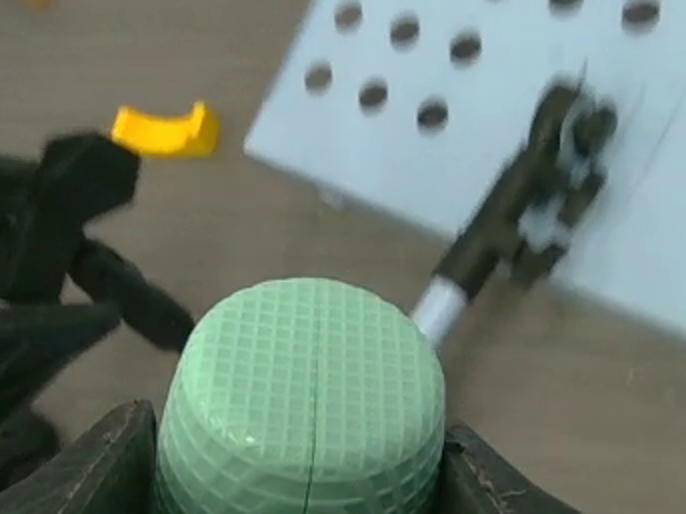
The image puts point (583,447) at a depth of 44.5 centimeters.
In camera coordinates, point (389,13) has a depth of 54.5 centimeters.
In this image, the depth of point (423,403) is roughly 11.5 centimeters.
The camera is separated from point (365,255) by 54.9 centimeters.
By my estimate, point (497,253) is 41.4 centimeters from the camera.
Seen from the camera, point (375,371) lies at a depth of 11.7 centimeters.
